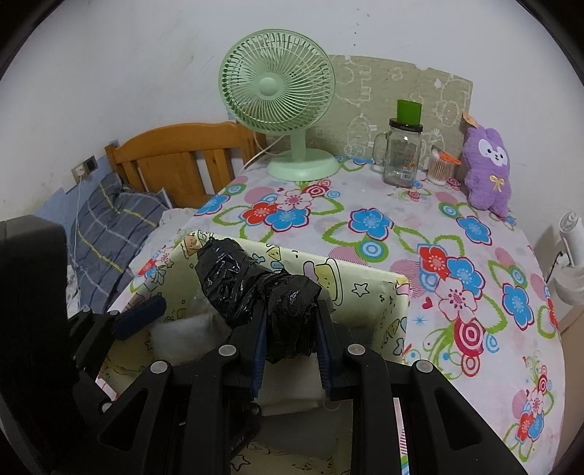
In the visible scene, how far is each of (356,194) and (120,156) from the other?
115.1 centimetres

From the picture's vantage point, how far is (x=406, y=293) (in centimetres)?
13.7

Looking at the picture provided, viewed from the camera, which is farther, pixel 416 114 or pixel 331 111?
pixel 331 111

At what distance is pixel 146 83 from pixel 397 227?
3.237ft

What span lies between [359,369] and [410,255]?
0.269 m

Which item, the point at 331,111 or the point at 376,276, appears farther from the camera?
the point at 331,111

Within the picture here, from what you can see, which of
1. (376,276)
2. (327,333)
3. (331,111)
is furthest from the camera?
(331,111)

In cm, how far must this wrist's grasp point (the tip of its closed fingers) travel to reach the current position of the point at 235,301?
3.4

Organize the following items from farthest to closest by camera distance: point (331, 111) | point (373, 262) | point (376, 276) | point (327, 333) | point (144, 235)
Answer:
1. point (144, 235)
2. point (331, 111)
3. point (373, 262)
4. point (376, 276)
5. point (327, 333)

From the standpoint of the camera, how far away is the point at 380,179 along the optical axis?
460 millimetres

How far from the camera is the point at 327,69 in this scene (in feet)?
0.920

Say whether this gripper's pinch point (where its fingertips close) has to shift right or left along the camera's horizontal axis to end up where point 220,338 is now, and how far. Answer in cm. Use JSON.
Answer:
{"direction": "left", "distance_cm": 4.8}

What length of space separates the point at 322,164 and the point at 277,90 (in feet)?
0.688

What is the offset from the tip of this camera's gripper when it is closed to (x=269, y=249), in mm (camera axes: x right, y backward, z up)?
(-17, -48, 37)

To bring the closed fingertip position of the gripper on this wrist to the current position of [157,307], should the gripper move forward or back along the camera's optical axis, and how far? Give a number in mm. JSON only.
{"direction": "forward", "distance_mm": 25}

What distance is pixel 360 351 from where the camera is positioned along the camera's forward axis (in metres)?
0.075

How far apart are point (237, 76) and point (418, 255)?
425 mm

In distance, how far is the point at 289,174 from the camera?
474mm

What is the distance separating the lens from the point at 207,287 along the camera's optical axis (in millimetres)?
143

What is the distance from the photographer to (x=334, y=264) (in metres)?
0.162

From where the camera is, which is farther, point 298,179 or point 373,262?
point 298,179

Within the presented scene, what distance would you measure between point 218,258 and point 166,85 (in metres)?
0.822

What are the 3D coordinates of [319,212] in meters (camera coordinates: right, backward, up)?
(0.051, -0.380, 0.064)

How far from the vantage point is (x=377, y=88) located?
0.415 metres

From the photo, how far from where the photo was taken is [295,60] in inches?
10.48

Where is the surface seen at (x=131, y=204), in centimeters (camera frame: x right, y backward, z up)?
(-67.6, -77.1, 19.6)

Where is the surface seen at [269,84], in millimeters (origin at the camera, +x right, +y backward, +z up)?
(-33, -298, 273)
